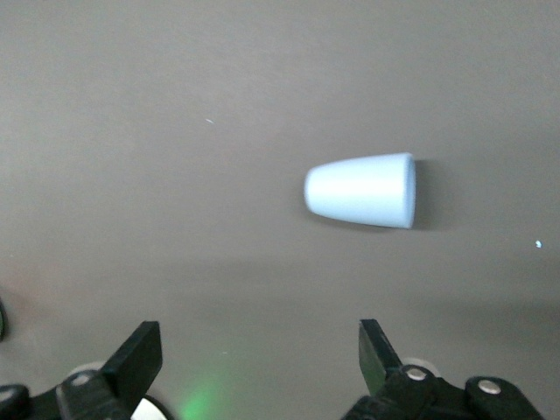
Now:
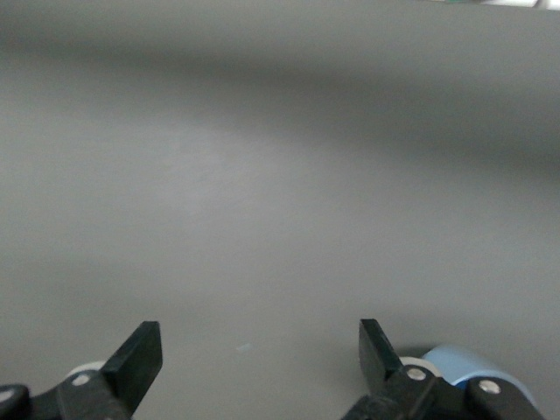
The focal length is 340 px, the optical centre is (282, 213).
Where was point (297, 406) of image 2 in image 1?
[267, 163]
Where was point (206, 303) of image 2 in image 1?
[172, 97]
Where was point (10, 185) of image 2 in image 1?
[16, 60]
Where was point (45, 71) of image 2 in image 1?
out of view
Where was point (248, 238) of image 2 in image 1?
[187, 22]
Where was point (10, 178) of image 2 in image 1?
[14, 54]
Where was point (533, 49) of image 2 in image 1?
out of view
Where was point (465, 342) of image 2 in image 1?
[415, 38]
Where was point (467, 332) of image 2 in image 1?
[415, 26]
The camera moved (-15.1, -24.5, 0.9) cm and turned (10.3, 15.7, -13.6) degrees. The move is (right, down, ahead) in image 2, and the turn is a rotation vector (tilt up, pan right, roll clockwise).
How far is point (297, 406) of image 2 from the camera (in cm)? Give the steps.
Same point in image 1: (267, 163)
Lens distortion: small
With the camera's turn undone = (267, 163) rotated by (-10.3, -15.7, 13.6) degrees = (177, 210)
Parallax in y = 210 - 406 = -196 px
Pixels from centre = 210 - 213 = -3 px
Depth = (focal length * move down - pixels from centre * move ahead) / parallax = (340 * (-24.5) - (-3) * 0.9) / (-196) = (-8330 - (-2.7)) / (-196) = -8327.3 / (-196) = 42.5 cm
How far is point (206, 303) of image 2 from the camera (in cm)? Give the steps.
Same point in image 1: (172, 97)
Lens distortion: small
With the camera's turn undone = (172, 97) rotated by (-10.3, -15.7, 13.6) degrees = (94, 117)
Parallax in y = 117 - 303 = -186 px
Pixels from centre = 117 - 213 = -96 px
Depth = (focal length * move down - pixels from centre * move ahead) / parallax = (340 * (-24.5) - (-96) * 0.9) / (-186) = (-8330 - (-86.4)) / (-186) = -8243.6 / (-186) = 44.3 cm
